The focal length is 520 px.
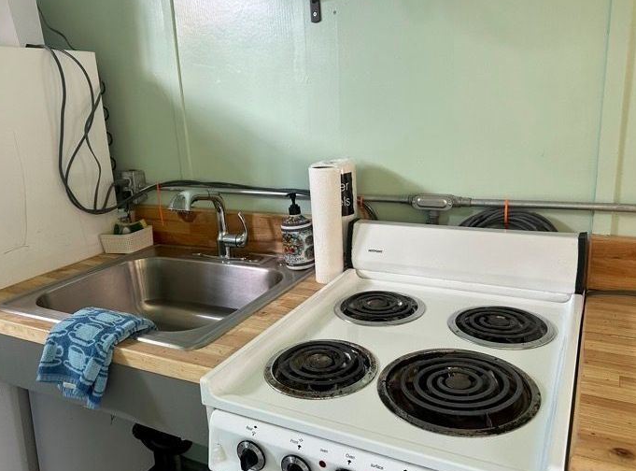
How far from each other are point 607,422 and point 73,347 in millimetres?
979

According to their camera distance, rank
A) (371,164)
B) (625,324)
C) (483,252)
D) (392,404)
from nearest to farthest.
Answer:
(392,404), (625,324), (483,252), (371,164)

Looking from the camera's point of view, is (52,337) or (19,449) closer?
(52,337)

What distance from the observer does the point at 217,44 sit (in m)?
1.54

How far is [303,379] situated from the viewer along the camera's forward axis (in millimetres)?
913

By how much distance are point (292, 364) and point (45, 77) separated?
1.15 metres

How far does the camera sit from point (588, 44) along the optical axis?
112cm

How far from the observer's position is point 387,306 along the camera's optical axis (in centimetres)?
119

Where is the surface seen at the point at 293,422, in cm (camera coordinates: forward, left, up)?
(81, 4, -29)

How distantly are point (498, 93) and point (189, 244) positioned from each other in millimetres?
1069

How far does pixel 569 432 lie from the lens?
726 millimetres

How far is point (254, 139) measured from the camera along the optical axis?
1.56 metres

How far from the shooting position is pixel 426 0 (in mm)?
1247

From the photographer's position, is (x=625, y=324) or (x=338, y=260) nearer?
(x=625, y=324)

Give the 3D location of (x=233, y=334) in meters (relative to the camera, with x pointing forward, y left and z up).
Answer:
(1.08, 0.17, -0.21)

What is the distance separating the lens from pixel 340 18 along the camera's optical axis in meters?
1.35

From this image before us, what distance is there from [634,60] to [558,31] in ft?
0.56

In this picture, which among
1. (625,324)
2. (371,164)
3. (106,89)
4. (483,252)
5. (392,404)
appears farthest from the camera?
(106,89)

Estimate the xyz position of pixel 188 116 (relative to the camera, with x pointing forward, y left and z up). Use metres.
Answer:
(1.64, 0.41, 0.38)

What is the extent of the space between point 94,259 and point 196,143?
489mm

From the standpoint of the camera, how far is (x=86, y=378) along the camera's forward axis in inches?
41.4

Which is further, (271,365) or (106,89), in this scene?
(106,89)

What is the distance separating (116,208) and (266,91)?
67 centimetres
